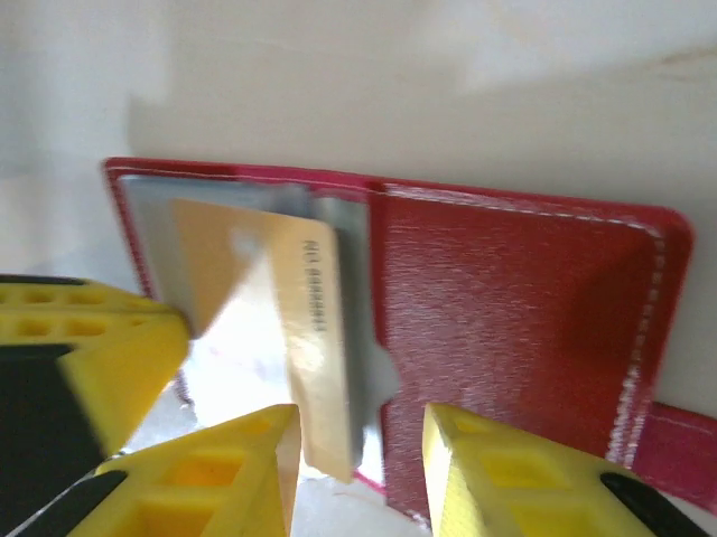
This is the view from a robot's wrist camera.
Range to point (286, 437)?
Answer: About 3 in
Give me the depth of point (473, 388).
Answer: About 4 in
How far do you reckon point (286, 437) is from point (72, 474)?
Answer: About 3 in
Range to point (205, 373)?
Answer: About 6 in
